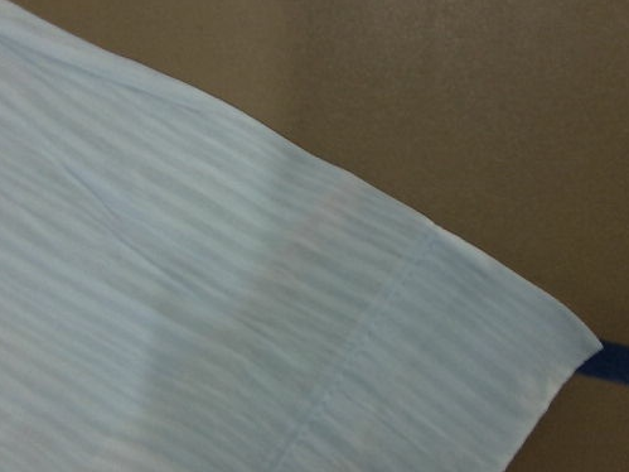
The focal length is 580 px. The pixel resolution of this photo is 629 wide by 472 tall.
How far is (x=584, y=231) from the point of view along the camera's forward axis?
14.7cm

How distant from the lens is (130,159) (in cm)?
15.3

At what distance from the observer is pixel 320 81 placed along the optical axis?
0.15 meters

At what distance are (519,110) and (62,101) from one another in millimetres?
119

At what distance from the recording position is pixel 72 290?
0.506ft

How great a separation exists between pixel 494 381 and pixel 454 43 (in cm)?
8.7

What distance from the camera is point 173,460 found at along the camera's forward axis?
0.15m

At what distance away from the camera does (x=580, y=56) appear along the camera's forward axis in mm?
147

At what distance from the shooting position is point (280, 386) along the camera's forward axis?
150mm

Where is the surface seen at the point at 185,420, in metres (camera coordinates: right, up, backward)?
(-0.033, -0.047, -0.152)

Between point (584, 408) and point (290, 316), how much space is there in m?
0.08

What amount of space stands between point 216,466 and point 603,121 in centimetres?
13.2

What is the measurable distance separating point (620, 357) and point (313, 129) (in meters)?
0.10

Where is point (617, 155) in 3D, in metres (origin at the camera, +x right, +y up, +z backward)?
(0.078, 0.021, -0.147)

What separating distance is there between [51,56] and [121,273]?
60 mm

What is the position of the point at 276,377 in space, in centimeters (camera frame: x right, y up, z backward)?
(-1.0, -3.6, -15.1)

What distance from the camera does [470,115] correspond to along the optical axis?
14.9 centimetres

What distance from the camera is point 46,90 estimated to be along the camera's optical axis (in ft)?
0.51
